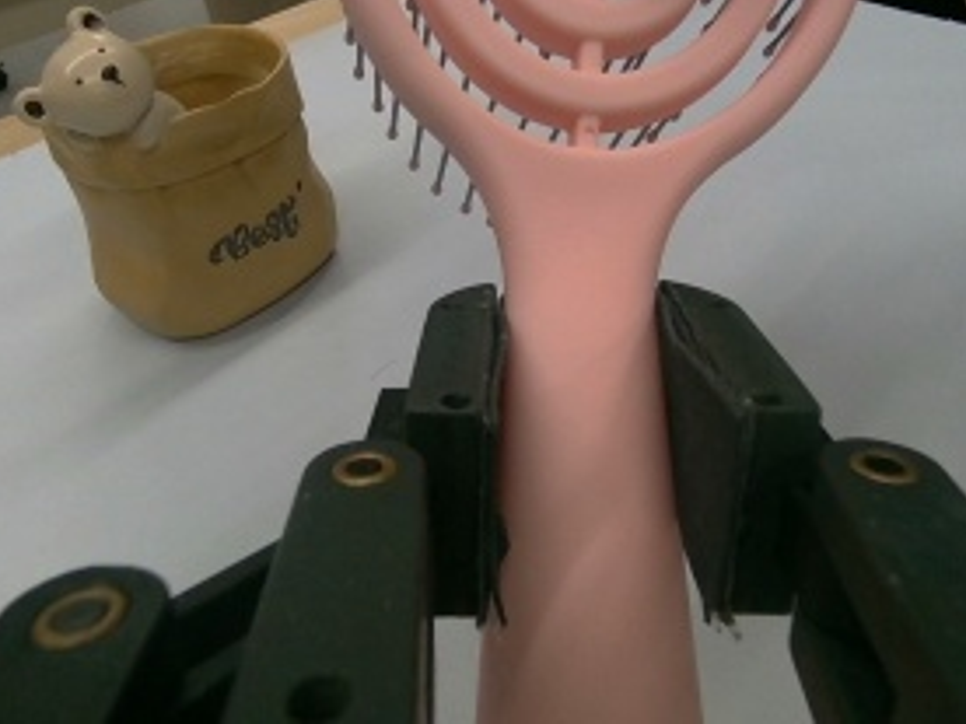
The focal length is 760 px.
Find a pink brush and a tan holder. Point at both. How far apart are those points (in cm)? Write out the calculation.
Pink brush: at (586, 659), depth ≈ 8.2 cm
Tan holder: at (211, 211), depth ≈ 23.2 cm
Offset in the image plane ≈ 11.8 cm
Depth offset = 23.2 - 8.2 = 15.0 cm
Straight-line distance = sqrt(offset in the image plane^2 + depth offset^2) = sqrt(11.8^2 + 15.0^2) = 19.1 cm
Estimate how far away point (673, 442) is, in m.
0.084
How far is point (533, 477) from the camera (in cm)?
8.2
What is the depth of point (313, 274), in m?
0.280
